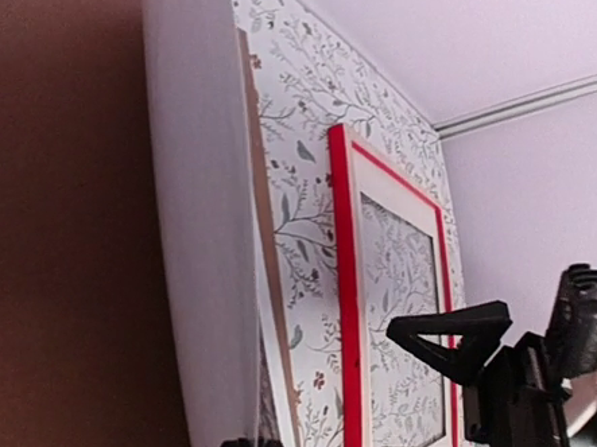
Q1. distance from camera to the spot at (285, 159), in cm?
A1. Close to 40.9 cm.

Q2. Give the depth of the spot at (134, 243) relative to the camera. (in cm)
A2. It's 25.0 cm away.

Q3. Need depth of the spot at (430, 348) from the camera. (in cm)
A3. Maybe 30.0 cm.

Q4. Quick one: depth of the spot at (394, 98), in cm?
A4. Close to 72.0 cm.

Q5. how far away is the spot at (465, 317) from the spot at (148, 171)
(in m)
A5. I'd say 0.220 m.

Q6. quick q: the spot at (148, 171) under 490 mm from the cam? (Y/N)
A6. Y.

